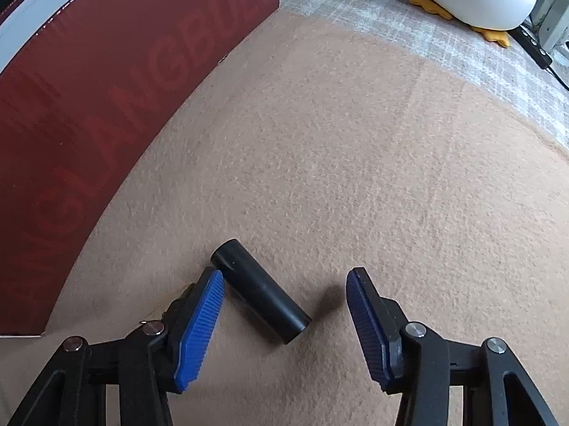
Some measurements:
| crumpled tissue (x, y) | not found |
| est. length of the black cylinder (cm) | 5 |
